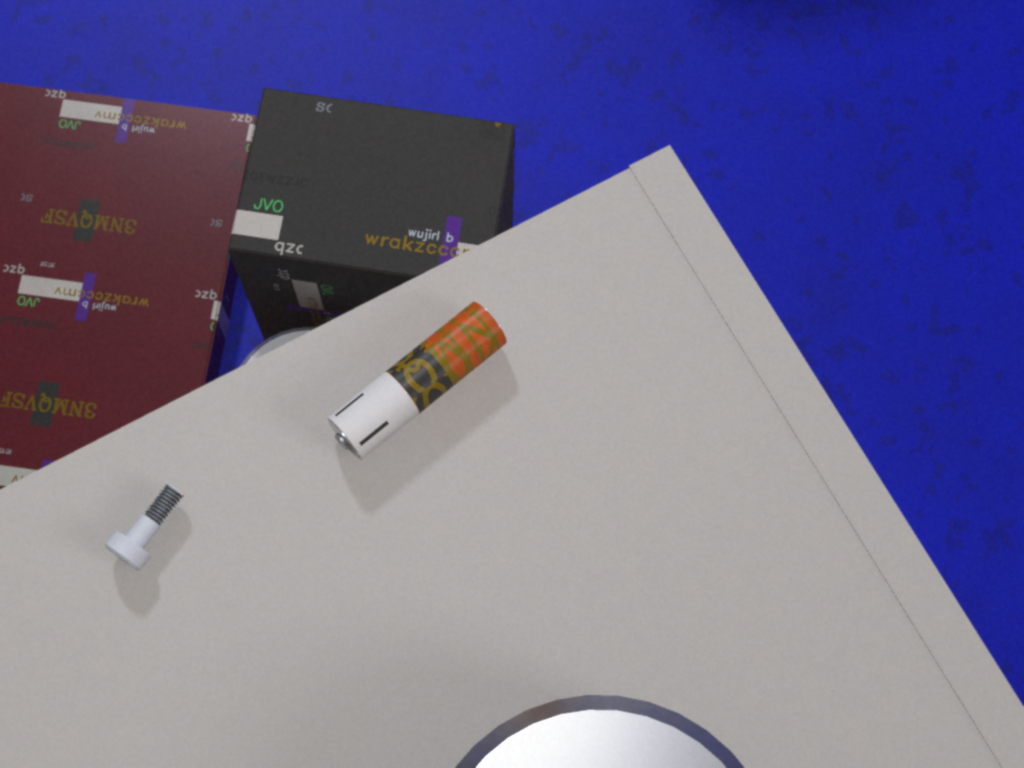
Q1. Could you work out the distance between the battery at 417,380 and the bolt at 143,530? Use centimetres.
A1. approx 8.0 cm

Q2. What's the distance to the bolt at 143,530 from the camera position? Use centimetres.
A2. 44.8 cm from the camera.

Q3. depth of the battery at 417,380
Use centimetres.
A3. Approximately 45.5 cm.

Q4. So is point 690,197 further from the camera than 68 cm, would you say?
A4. No

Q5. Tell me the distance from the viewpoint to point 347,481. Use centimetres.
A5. Point 347,481 sits about 46.1 cm away.

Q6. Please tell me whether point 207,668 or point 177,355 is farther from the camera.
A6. point 177,355

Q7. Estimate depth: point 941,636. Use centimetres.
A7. About 45.0 cm.

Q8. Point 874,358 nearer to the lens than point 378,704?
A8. No

